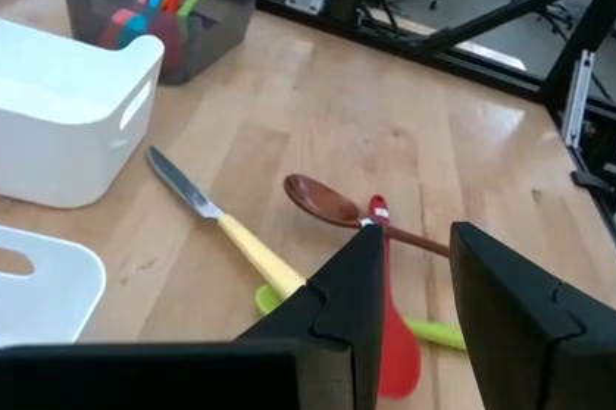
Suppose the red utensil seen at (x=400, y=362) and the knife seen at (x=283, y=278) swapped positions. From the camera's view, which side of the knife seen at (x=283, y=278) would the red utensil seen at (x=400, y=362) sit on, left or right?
left
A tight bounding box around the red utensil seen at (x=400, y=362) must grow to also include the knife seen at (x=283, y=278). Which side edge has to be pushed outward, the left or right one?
left
